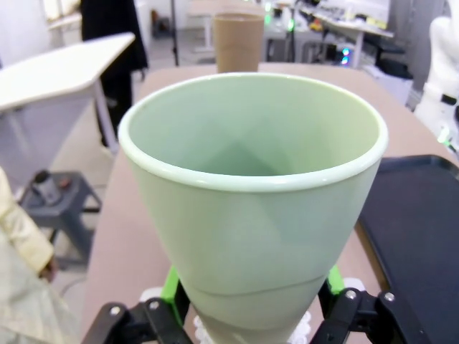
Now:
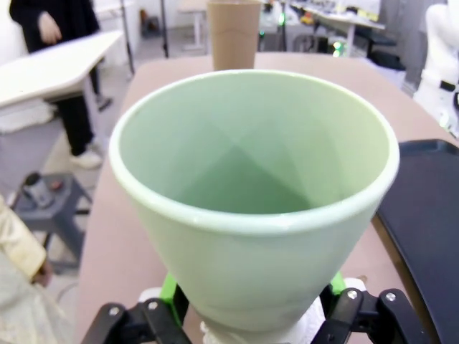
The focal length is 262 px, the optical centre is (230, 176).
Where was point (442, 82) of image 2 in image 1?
[444, 96]
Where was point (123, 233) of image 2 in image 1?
[129, 236]
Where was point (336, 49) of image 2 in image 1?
[344, 55]
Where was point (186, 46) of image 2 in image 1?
[197, 48]
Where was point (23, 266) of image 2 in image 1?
[32, 262]
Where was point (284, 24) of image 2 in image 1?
[293, 30]
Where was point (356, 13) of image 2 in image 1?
[365, 20]
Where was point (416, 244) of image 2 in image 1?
[399, 256]
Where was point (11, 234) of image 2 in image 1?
[22, 230]
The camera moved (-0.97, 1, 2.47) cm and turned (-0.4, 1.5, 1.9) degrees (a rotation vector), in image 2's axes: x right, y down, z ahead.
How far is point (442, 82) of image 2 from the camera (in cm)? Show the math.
In image 1: (444, 96)
Lens distortion: too large to triangulate
Depth by eye: about 49.1 cm
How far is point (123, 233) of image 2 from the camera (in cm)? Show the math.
In image 1: (129, 236)
Lens distortion: too large to triangulate
Depth by eye: about 22.7 cm
